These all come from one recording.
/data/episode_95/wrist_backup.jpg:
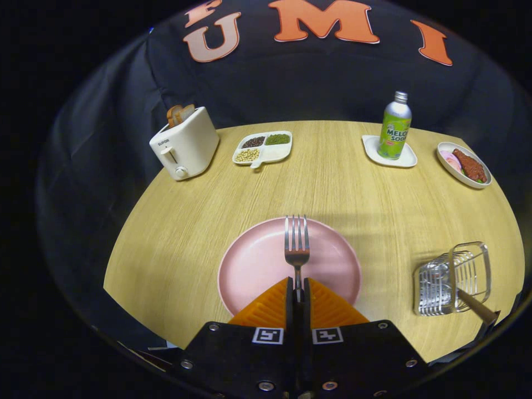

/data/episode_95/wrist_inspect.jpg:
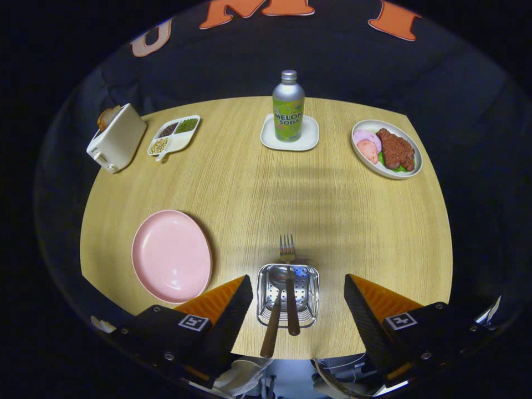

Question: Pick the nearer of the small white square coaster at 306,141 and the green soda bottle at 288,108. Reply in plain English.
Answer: For the small white square coaster at 306,141 versus the green soda bottle at 288,108, closer to the camera is the green soda bottle.

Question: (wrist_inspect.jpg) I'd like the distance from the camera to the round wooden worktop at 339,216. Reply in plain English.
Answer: Along the camera's viewing axis, the round wooden worktop at 339,216 is 30.6 cm out.

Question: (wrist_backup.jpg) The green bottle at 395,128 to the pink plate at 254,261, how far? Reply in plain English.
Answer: distance from the green bottle at 395,128 to the pink plate at 254,261 is roughly 39.7 cm

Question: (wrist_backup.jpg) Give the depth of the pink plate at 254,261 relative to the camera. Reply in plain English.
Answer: The distance between the lens and the pink plate at 254,261 is 26.7 cm.

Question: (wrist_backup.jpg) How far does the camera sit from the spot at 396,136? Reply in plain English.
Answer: The distance from the camera to the spot at 396,136 is 28.9 cm.

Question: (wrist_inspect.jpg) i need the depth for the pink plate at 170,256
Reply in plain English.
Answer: In camera coordinates, the pink plate at 170,256 has a depth of 31.0 cm.

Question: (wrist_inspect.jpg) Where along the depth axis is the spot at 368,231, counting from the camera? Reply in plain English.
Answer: The depth at the spot at 368,231 is 28.5 cm.

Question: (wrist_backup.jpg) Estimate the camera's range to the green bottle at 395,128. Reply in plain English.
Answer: The camera is separated from the green bottle at 395,128 by 27.4 cm.

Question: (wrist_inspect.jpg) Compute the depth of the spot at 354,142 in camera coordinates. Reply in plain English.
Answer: The camera is separated from the spot at 354,142 by 34.1 cm.

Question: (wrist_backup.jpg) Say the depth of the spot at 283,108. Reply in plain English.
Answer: The camera is separated from the spot at 283,108 by 62.8 cm.

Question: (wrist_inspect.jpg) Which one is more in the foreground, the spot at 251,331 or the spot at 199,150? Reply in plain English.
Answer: Comparing how far the spot at 251,331 and the spot at 199,150 are from the camera, the nearer is the spot at 251,331.

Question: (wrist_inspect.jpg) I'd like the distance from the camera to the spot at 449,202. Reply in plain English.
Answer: The spot at 449,202 has a depth from the camera of 50.3 cm.

